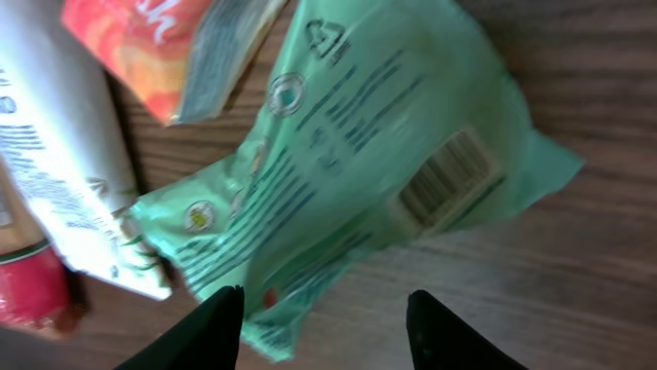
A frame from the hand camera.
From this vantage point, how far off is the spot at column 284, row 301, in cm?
9.8 centimetres

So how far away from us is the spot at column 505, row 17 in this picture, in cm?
9.1 centimetres

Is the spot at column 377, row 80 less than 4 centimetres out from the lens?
No

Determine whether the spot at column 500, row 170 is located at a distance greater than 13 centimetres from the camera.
No

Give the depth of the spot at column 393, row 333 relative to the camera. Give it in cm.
14.4 centimetres

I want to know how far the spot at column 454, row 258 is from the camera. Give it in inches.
4.8 inches

